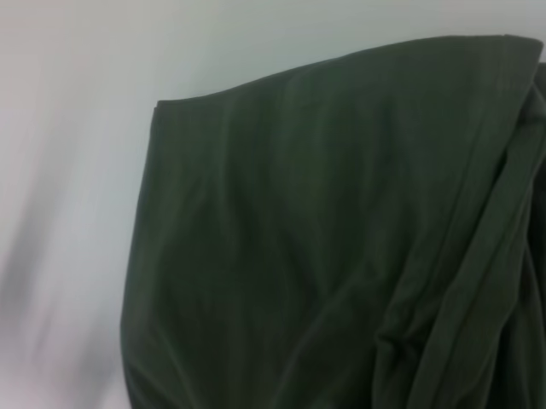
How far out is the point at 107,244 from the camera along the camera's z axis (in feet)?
1.360

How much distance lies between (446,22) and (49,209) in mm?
357

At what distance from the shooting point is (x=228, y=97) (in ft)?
1.176

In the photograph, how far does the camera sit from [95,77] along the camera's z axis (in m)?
0.459

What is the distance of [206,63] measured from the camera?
38.8 cm

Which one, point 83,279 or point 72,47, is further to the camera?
point 72,47

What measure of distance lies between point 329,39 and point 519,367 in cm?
21.9

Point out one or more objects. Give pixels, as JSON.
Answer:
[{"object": "cloth", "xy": [324, 247]}]

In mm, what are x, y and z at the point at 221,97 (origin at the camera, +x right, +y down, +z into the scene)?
(-40, -76, 364)

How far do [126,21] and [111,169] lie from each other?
0.431ft

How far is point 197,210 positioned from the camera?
0.341 metres

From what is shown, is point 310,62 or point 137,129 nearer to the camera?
point 310,62

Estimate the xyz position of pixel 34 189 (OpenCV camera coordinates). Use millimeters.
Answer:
(-224, -15, 479)

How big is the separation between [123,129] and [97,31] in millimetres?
111

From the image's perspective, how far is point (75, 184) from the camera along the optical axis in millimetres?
448

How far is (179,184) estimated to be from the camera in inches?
14.32

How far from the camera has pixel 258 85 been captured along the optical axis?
344mm

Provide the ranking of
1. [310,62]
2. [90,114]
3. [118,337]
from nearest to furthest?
[310,62] < [118,337] < [90,114]
